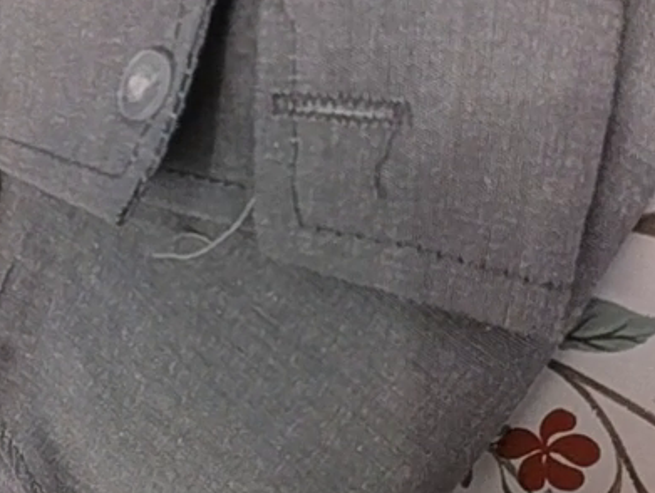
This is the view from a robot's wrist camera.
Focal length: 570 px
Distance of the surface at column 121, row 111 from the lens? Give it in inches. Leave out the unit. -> 3.5
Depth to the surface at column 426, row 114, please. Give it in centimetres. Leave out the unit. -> 7.1
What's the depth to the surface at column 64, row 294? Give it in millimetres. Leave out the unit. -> 106
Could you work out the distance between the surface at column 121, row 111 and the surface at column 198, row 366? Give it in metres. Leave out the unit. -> 0.045
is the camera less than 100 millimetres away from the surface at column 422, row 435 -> yes
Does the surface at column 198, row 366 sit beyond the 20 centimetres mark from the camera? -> no
